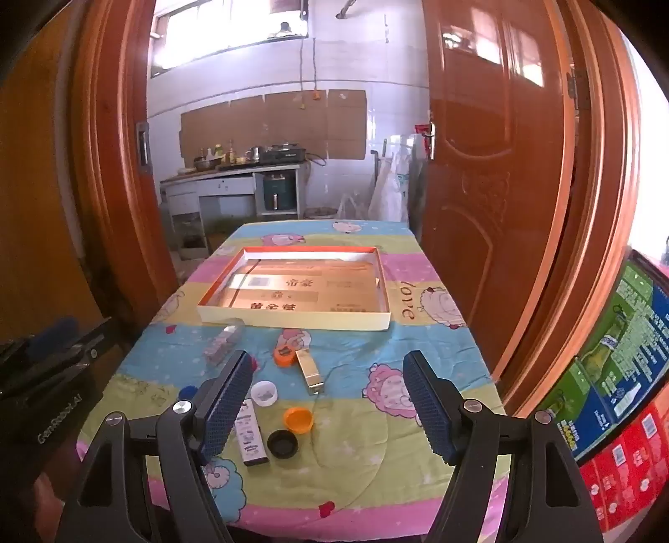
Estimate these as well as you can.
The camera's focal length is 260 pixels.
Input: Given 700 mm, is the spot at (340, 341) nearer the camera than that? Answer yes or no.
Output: yes
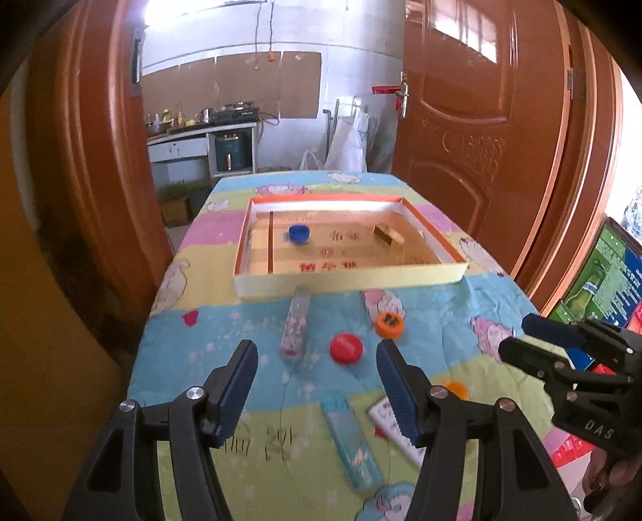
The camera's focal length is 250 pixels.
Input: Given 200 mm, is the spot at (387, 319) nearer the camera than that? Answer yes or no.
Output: no
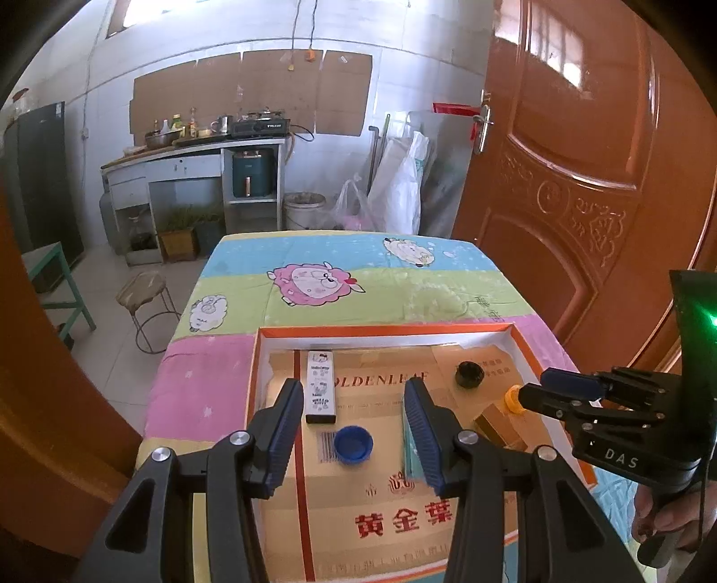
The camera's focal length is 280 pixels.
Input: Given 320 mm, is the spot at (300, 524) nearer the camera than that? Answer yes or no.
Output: yes
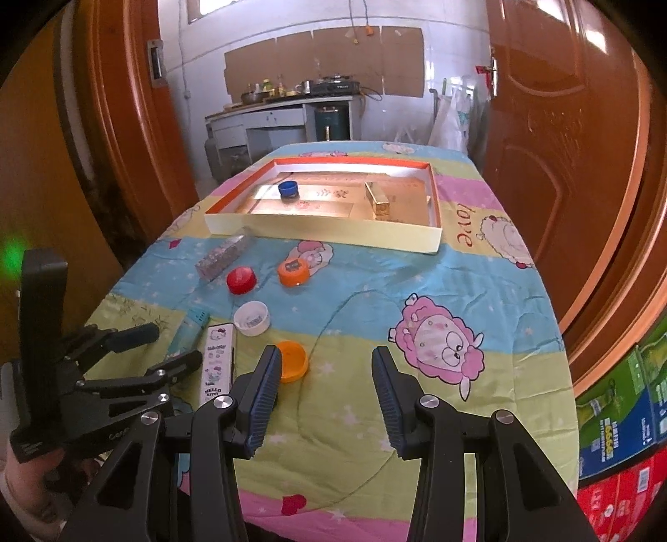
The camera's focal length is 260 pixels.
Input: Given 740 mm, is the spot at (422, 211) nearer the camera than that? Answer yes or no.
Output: yes
